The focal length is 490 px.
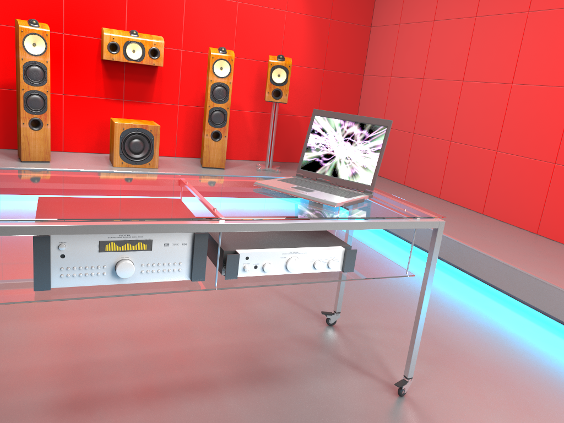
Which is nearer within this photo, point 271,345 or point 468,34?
point 271,345

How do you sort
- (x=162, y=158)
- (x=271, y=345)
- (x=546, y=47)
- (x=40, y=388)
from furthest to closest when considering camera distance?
(x=162, y=158) > (x=546, y=47) > (x=271, y=345) > (x=40, y=388)

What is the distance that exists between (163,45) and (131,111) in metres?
0.68

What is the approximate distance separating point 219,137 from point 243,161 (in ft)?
2.23

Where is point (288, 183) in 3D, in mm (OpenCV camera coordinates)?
(25, -101, 1774)

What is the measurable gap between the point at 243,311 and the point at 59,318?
794 millimetres

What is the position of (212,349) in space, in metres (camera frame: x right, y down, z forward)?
(-0.28, 0.55, 1.96)

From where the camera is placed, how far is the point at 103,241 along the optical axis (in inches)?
49.0

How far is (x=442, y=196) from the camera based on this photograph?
4.25 m

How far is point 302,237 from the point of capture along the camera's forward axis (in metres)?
1.62

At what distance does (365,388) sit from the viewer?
1.82m

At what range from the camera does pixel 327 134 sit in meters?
1.89

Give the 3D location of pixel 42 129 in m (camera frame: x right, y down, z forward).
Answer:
(-1.84, -0.63, 3.74)

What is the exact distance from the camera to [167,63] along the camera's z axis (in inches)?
177

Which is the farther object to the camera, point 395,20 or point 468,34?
point 395,20

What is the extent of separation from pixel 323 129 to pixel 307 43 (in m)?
3.38

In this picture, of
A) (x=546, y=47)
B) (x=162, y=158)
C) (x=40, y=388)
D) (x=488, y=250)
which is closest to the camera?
(x=40, y=388)

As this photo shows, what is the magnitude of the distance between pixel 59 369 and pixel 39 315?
0.43 m

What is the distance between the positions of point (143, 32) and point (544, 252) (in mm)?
3642

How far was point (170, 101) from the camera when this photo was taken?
15.1 feet

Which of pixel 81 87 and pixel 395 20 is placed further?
pixel 395 20

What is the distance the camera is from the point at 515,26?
357cm

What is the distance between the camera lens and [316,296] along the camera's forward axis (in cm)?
258
